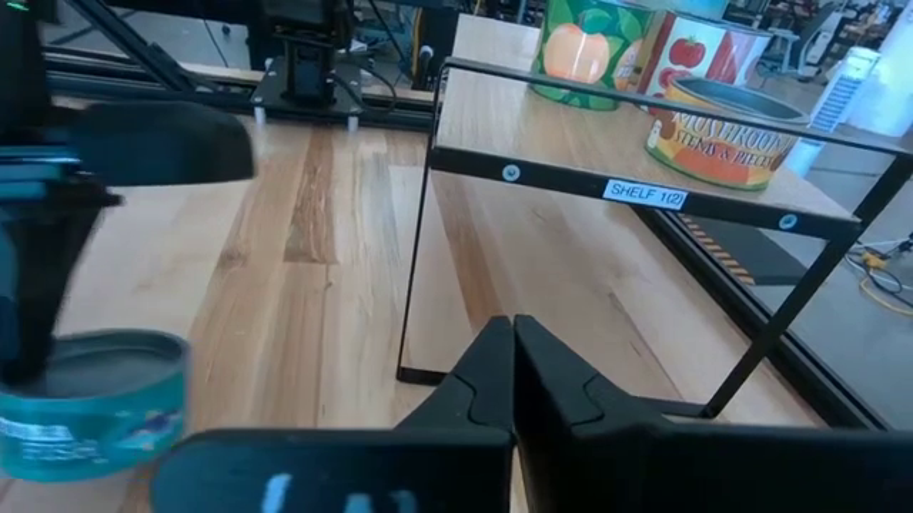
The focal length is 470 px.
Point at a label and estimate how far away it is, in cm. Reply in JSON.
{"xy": [622, 191], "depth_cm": 20.1}
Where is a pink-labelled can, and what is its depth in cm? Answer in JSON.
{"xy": [705, 49], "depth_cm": 26.9}
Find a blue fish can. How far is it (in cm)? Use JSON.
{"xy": [90, 419], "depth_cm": 16.5}
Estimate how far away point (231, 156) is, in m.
0.17
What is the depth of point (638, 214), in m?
0.52
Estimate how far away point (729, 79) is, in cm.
27.3
